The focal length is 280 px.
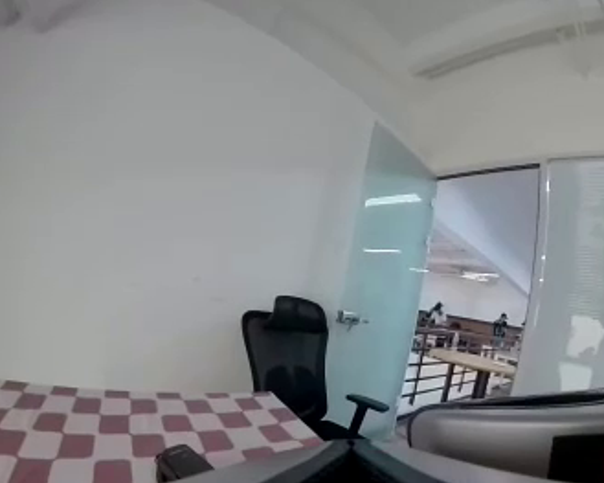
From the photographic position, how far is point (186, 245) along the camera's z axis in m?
1.278

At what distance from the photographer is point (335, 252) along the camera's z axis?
5.657 feet

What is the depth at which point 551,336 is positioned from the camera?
1.247 metres

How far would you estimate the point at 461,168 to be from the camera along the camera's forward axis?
2.119 metres

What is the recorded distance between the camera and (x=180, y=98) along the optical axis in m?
1.278

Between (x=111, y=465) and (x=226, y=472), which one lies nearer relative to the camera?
(x=226, y=472)

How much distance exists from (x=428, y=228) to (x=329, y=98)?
1285 mm

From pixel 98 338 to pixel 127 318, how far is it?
0.154m

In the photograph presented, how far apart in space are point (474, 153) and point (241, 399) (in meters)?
2.408

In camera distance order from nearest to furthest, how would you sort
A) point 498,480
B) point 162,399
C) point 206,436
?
1. point 498,480
2. point 206,436
3. point 162,399

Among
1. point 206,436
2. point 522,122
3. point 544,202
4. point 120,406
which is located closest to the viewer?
point 206,436

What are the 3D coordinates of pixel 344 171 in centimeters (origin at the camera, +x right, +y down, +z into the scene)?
(26.1, -45.2, 179.0)

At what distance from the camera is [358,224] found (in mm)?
1801

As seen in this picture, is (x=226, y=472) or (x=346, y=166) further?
(x=346, y=166)

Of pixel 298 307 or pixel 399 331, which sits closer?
pixel 298 307

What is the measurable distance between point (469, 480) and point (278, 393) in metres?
1.359

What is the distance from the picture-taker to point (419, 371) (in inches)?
104.30

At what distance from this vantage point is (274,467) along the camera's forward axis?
0.068 meters

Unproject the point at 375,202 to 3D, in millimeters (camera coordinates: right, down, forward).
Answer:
(495, -275, 1885)

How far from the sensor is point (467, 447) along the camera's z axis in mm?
69

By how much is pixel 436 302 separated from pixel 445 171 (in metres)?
1.431

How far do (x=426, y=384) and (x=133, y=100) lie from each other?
354.7 centimetres

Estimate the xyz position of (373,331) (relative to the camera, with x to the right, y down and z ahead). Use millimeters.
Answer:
(497, 625, 1823)
